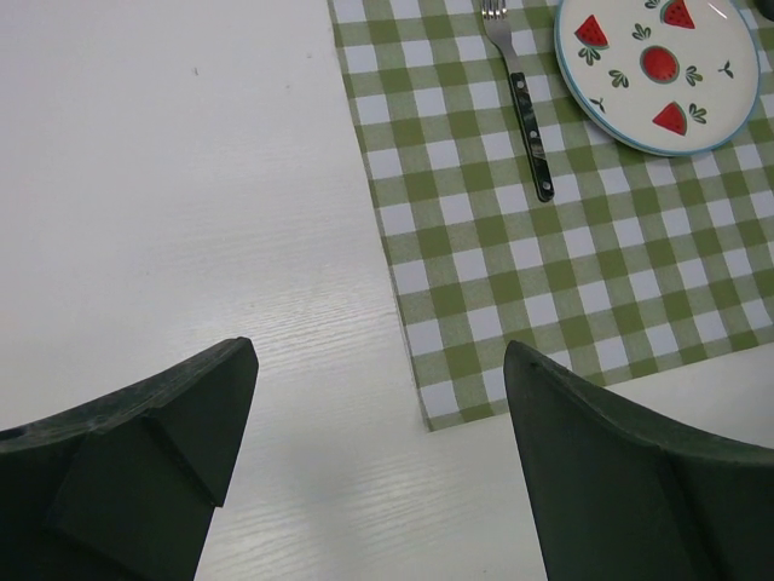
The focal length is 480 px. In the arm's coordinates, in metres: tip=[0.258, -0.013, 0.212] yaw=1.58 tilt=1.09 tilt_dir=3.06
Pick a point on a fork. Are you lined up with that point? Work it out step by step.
Fork: at (492, 21)
Going straight down, the gripper lands at: (342, 369)
Offset right in the picture ≈ 0.127 m
Offset up in the picture ≈ 0.312 m
Picture right, in the arm's axes = (cos(yaw), sin(yaw)) = (cos(1.58), sin(1.58)) = (-0.009, 1.000)
Picture up, in the arm's axes = (-sin(yaw), cos(yaw)) = (-1.000, -0.009)
Move = offset right × picture right + offset up × picture up = 0.127 × (-0.009, 1.000) + 0.312 × (-1.000, -0.009) = (-0.313, 0.124) m
Goal = tip + move = (0.258, -0.013) + (-0.313, 0.124) = (-0.055, 0.111) m
Length of the move = √((-0.313)² + 0.124²) = 0.337 m
Lined up (within 0.02 m)? 0.337 ≥ 0.02, so no
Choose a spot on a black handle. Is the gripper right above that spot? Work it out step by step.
Black handle: at (530, 133)
Going straight down, the gripper lands at: (342, 369)
Offset right in the picture ≈ 0.154 m
Offset up in the picture ≈ 0.200 m
Picture right, in the arm's axes = (cos(yaw), sin(yaw)) = (cos(1.58), sin(1.58)) = (-0.009, 1.000)
Picture up, in the arm's axes = (-sin(yaw), cos(yaw)) = (-1.000, -0.009)
Move = offset right × picture right + offset up × picture up = 0.154 × (-0.009, 1.000) + 0.200 × (-1.000, -0.009) = (-0.201, 0.152) m
Goal = tip + move = (0.258, -0.013) + (-0.201, 0.152) = (0.057, 0.139) m
Length of the move = √((-0.201)² + 0.152²) = 0.252 m
Lined up (within 0.02 m)? 0.252 ≥ 0.02, so no
